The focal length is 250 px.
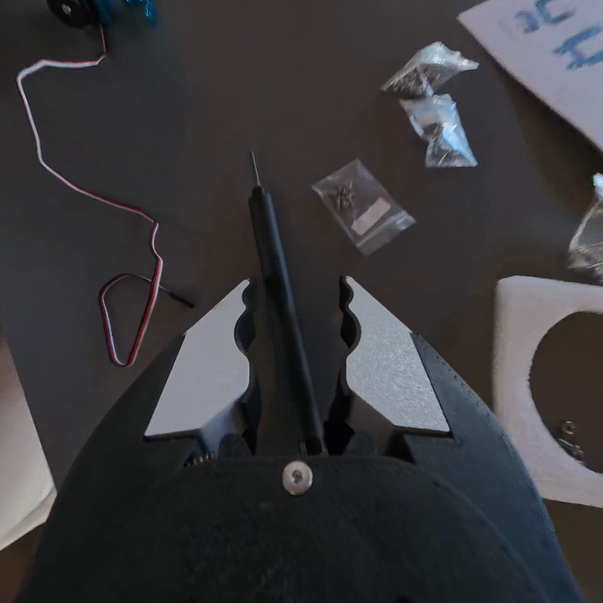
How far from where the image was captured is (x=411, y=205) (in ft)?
0.561

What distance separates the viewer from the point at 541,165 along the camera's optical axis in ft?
0.576

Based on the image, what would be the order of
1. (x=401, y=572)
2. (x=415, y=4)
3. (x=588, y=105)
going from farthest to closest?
(x=415, y=4)
(x=588, y=105)
(x=401, y=572)

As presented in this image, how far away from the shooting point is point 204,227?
0.169m

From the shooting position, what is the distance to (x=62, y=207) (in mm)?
172

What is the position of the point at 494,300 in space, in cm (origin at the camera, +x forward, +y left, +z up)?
(15.9, -12.1, 0.0)

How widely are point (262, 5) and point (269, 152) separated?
133 millimetres

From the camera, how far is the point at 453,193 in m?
0.172

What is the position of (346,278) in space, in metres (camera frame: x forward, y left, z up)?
(0.137, -0.024, 0.013)

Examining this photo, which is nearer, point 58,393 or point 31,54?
point 58,393

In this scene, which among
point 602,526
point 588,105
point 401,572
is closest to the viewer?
point 401,572

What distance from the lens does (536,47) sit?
19.0 cm

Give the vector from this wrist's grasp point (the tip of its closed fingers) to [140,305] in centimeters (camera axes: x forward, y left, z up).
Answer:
(0.7, 10.0, -1.6)

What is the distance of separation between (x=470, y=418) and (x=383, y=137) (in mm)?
188

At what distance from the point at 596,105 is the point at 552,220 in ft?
0.291

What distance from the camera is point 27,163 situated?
17.7cm

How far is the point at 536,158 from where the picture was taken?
6.94 inches

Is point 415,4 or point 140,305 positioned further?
point 415,4

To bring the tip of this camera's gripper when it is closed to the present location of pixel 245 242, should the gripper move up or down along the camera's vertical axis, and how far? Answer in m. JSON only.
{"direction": "up", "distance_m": 0.026}

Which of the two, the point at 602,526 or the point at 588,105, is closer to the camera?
the point at 602,526

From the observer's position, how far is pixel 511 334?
146mm

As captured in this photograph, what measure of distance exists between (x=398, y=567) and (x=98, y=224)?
0.220 meters

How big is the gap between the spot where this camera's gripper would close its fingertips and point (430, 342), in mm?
89

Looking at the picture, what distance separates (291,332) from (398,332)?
7.1 centimetres

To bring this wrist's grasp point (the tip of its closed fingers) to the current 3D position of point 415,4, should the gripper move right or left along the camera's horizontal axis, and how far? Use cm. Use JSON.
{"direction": "right", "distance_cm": 9.3}

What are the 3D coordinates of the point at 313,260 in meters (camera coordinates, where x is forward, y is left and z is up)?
(0.165, -0.008, 0.027)

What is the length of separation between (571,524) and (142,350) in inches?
10.29
